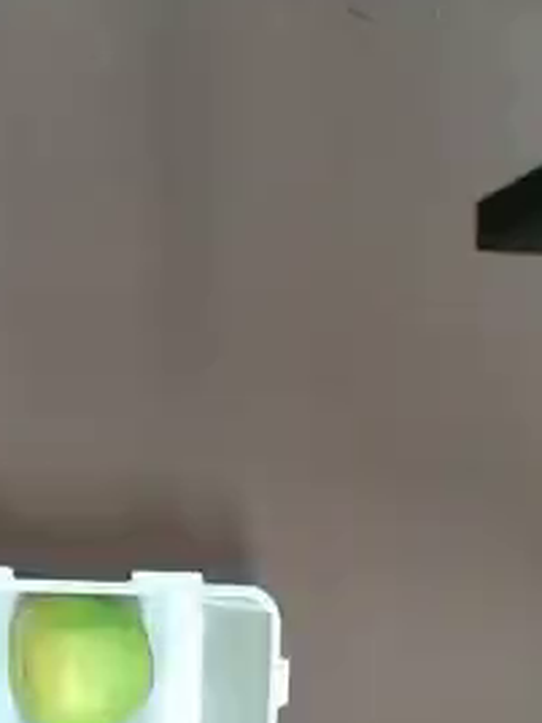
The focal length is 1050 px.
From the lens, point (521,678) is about 691 mm away.
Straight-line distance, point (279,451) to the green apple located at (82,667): 211 mm.
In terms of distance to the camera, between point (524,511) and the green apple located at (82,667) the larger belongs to point (524,511).
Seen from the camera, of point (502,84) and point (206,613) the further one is point (502,84).
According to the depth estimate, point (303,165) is 684 mm from the camera.
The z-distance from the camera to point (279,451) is 653 mm.
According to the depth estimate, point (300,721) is 633 mm from the camera.
